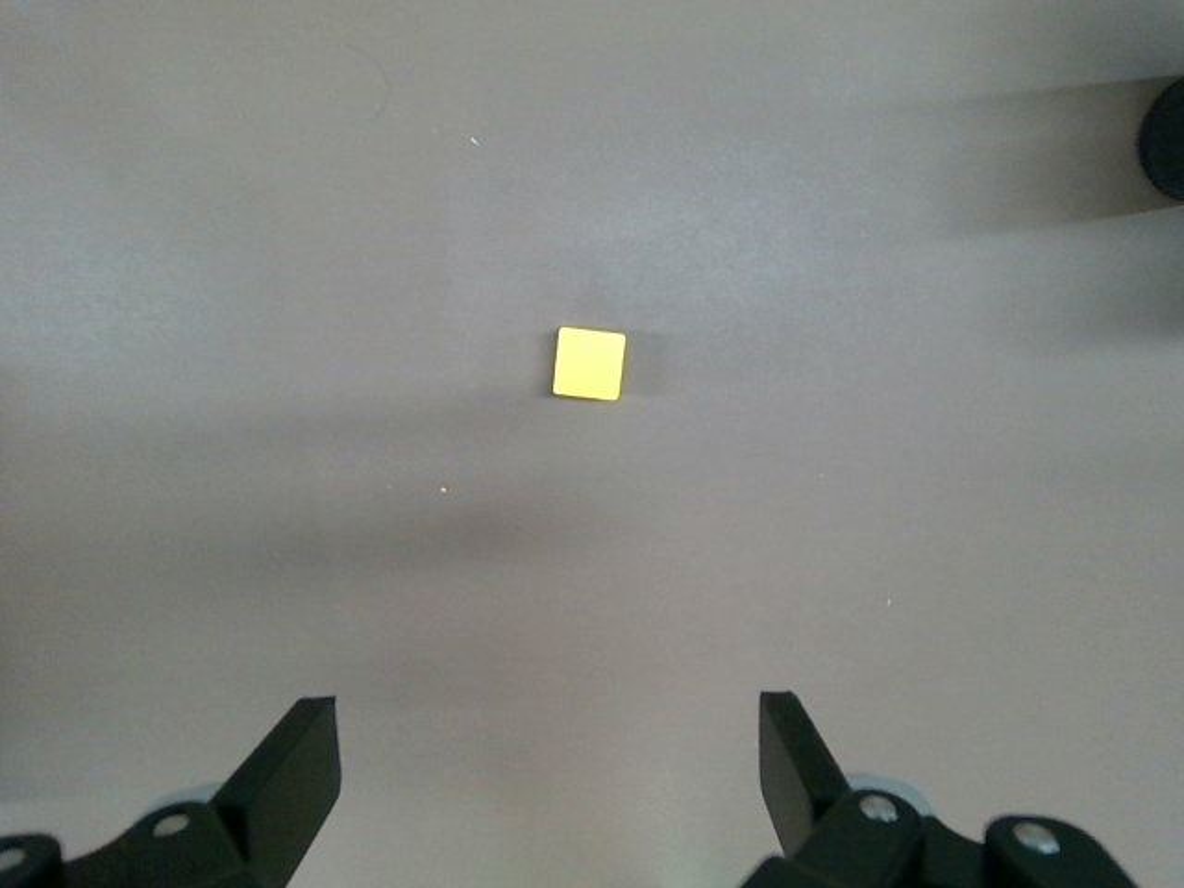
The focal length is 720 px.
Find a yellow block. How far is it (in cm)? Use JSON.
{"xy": [589, 356], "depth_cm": 52.7}
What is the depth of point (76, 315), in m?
0.57
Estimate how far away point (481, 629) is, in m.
0.62
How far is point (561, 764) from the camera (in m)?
0.64
